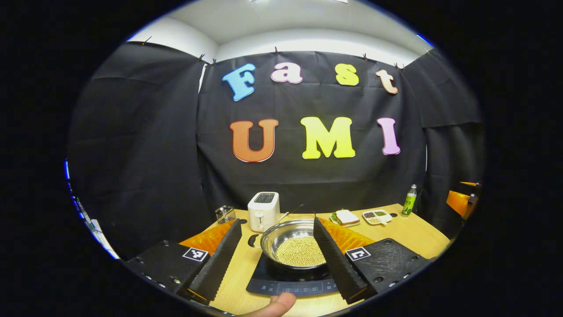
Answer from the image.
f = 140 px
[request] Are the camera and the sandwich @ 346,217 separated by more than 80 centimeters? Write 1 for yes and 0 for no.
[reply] 0
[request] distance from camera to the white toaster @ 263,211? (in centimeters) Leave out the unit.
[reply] 53.0
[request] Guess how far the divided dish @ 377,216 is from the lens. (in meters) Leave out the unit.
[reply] 0.550
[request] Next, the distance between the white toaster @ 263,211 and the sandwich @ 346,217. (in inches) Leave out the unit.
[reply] 16.3
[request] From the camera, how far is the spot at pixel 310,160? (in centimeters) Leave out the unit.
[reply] 84.3
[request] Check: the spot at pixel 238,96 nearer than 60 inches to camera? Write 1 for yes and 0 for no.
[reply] 1
